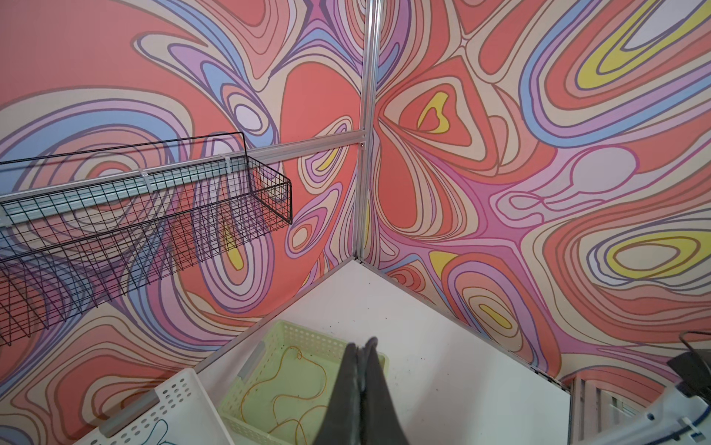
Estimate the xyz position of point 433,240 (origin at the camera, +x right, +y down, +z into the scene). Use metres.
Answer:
(0.240, 0.064, 0.788)

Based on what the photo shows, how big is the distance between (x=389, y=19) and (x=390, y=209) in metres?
0.510

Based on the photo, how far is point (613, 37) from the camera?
421 millimetres

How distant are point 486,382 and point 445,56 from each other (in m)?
0.753

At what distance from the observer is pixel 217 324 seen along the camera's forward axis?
64.5 cm

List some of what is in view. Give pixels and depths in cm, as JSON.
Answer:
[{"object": "green basket", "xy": [307, 338], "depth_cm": 62.7}]

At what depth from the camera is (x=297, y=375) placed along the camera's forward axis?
0.601m

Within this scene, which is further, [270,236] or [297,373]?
[270,236]

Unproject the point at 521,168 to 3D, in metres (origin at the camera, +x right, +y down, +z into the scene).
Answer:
(0.376, -0.106, 0.568)

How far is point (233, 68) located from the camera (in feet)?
1.614

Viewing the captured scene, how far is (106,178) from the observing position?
0.380 meters

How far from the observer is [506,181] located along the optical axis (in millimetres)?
597

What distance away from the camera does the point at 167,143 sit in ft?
1.487

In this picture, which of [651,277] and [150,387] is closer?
[651,277]

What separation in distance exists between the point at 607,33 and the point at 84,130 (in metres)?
0.857

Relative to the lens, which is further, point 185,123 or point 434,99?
point 434,99

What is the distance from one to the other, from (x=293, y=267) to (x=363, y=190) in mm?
346

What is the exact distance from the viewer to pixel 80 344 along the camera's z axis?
1.460 ft
